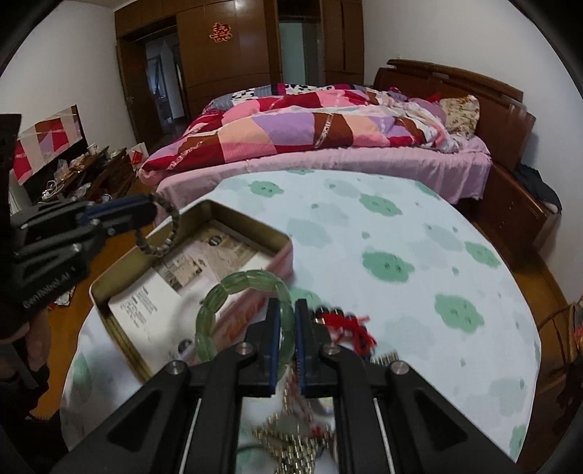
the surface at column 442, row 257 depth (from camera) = 23.8cm.
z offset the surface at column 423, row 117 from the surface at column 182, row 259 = 69.4cm.
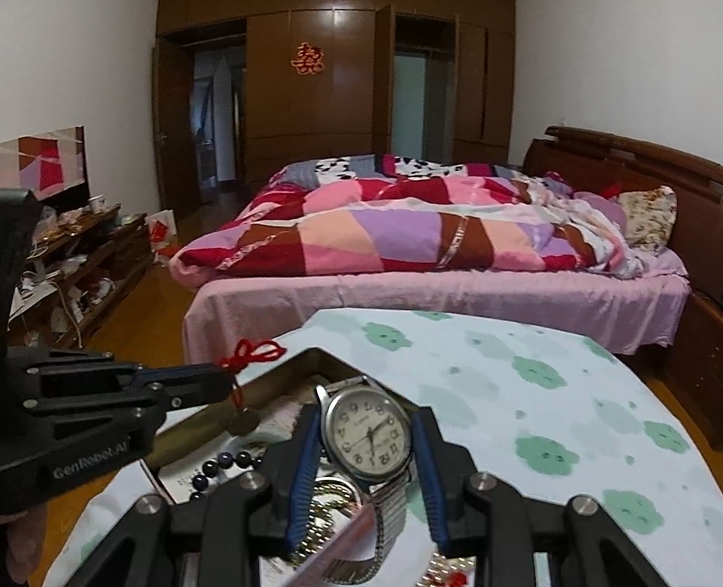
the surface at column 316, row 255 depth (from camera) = 91.3cm.
